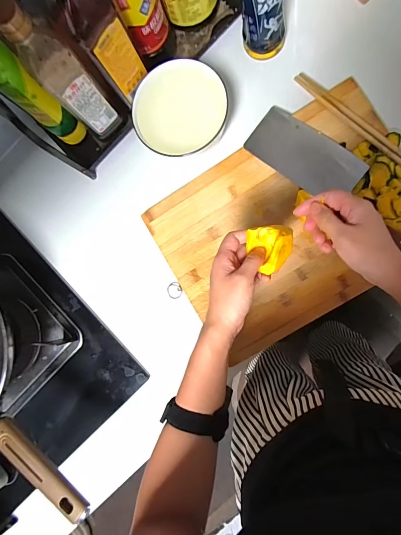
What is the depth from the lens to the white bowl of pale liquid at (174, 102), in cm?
53.0
